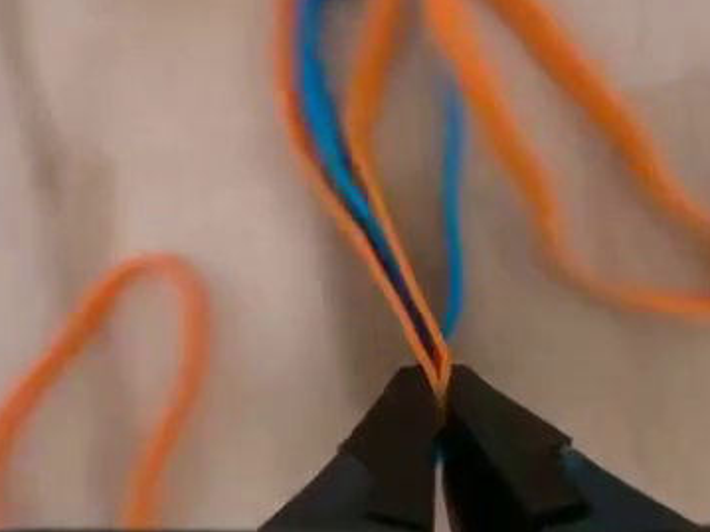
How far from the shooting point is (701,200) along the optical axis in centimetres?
11.0

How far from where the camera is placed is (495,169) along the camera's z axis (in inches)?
4.38

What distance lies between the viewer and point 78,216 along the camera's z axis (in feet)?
0.378

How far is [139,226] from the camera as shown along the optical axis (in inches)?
4.51

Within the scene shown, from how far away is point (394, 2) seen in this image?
112 millimetres

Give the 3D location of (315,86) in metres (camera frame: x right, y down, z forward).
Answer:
(-0.007, -0.031, 0.112)

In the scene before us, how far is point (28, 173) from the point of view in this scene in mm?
116

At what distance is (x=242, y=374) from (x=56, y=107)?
0.057m

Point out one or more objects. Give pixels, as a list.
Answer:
- single orange band [111, 386]
- blue rubber band [345, 173]

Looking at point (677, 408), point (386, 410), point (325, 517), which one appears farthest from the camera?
point (677, 408)

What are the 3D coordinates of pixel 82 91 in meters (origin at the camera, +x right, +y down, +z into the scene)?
(-0.048, -0.031, 0.115)

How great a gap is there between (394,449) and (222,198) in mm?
60

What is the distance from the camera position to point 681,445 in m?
0.110

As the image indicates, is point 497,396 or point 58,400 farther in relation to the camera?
point 58,400

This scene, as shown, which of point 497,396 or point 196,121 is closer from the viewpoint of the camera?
point 497,396

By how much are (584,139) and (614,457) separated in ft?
0.184

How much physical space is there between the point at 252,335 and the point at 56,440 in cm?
4.1

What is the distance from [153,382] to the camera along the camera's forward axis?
11.4 cm
